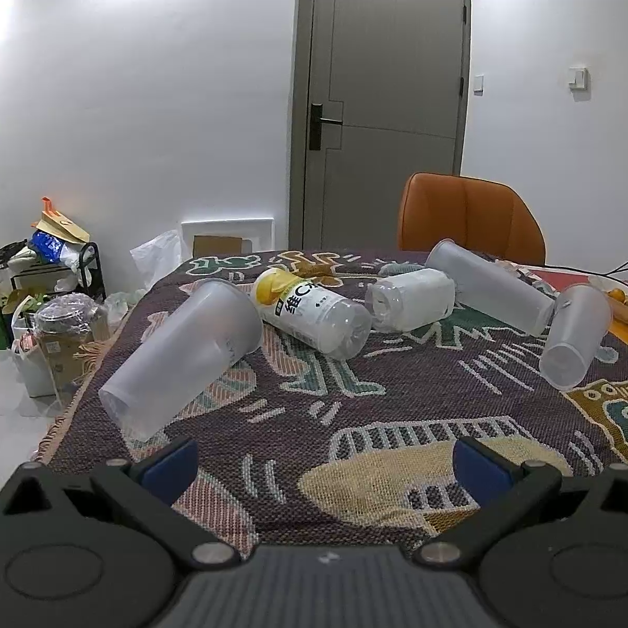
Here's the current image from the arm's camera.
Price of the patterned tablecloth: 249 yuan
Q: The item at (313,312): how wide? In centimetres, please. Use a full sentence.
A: The span of the item at (313,312) from edge to edge is 5.8 cm.
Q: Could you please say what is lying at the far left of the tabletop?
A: A frosted plastic cup.
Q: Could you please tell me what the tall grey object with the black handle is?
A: It is a closed door.
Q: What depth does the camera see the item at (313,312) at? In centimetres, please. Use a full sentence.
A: In this image, the depth of the item at (313,312) is roughly 37.5 cm.
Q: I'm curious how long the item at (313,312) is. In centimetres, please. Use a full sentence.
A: Measured end to end, the item at (313,312) is approximately 13.4 cm.
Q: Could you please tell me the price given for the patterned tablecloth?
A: 249 yuan.
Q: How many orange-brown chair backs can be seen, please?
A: Just one.
